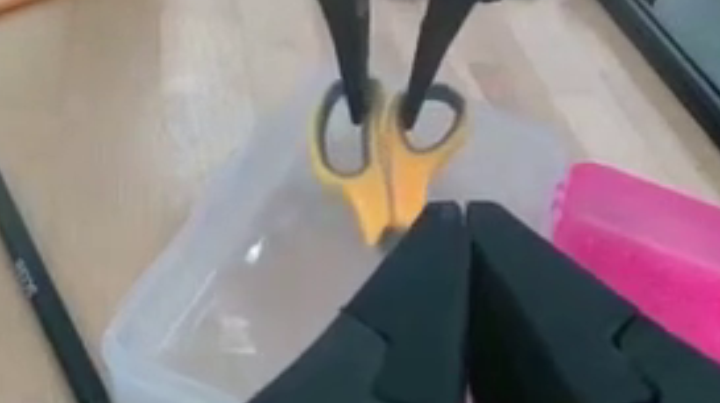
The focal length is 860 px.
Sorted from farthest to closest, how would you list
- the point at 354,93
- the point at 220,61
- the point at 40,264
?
the point at 220,61 > the point at 354,93 > the point at 40,264

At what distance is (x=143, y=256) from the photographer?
352 millimetres

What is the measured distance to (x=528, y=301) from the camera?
7.8 centimetres

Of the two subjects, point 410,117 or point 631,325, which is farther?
point 410,117

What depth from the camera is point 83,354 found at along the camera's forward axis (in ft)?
1.010

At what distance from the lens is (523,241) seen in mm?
92

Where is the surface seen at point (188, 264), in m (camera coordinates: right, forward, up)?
(-0.069, 0.352, -0.025)

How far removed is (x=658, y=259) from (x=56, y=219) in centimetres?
28.0

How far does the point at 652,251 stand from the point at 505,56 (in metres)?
0.182

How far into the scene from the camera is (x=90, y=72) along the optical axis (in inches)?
17.22

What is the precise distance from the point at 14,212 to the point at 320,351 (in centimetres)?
31.0

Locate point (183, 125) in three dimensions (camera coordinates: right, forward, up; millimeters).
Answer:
(-87, 423, 39)

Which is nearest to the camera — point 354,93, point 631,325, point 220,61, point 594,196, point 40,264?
point 631,325

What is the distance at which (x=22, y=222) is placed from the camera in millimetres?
344

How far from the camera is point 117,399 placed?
0.986 feet

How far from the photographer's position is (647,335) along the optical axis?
7.2 cm

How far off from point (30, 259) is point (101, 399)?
0.226 ft

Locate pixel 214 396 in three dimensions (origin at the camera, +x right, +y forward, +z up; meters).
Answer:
(-0.049, 0.299, -0.065)

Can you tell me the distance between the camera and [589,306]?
0.251ft

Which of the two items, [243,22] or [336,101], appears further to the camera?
[243,22]

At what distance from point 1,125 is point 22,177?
3.9 cm

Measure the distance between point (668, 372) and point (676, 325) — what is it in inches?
13.69
